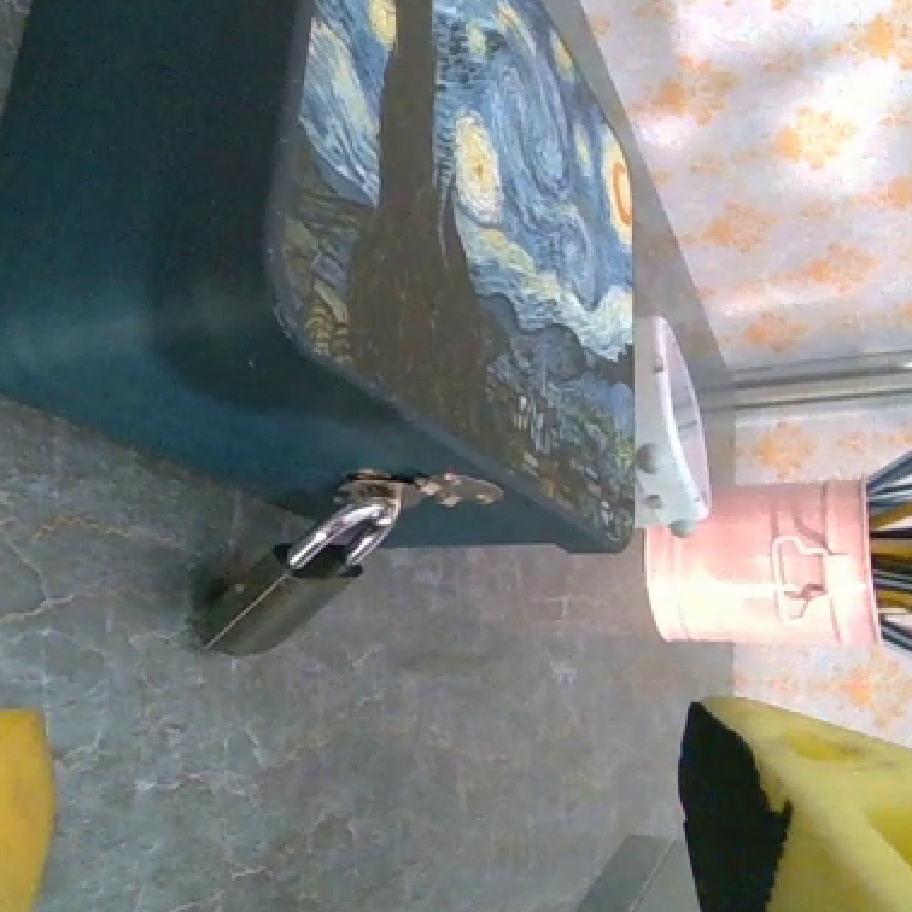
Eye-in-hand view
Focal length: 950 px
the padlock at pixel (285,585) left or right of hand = left
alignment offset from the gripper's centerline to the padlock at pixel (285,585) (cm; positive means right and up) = -1.8, -5.4
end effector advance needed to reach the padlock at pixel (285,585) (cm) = 9.8
